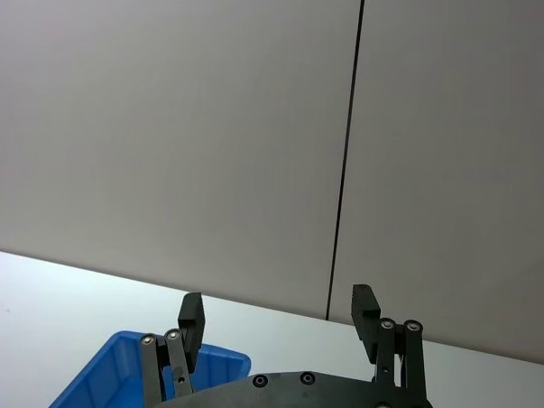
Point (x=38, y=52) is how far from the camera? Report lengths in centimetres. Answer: About 55.2 cm.
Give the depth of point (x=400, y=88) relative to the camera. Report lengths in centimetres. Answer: About 43.0 cm.
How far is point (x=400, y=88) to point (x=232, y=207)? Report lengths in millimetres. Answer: About 289 mm.
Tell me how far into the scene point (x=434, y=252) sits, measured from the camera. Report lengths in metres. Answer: About 0.488 m.
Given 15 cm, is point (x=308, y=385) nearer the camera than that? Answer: Yes.
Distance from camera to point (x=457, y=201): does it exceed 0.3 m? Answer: Yes.
